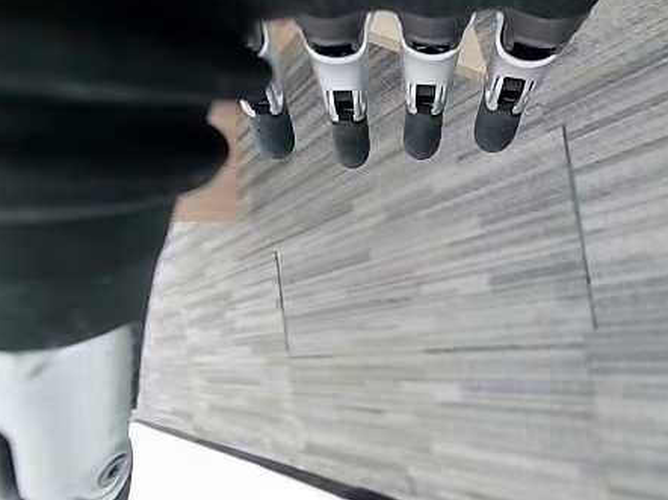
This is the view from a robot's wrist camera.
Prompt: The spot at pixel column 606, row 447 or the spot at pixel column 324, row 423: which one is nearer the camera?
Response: spot at pixel column 606, row 447

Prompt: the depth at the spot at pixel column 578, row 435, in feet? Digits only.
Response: 2.3

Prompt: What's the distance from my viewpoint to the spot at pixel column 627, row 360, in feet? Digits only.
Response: 2.1

